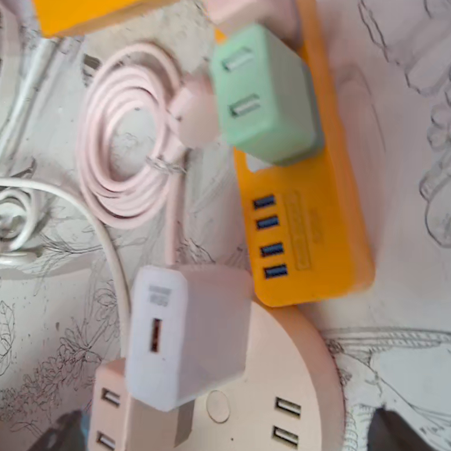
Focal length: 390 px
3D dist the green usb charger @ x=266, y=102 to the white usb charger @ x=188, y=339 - 3.5 inches
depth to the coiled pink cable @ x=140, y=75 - 10.4 inches
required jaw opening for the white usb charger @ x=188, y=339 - 2.2 inches
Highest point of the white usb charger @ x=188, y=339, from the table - 3.1 inches
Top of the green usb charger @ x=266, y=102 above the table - 3.0 inches
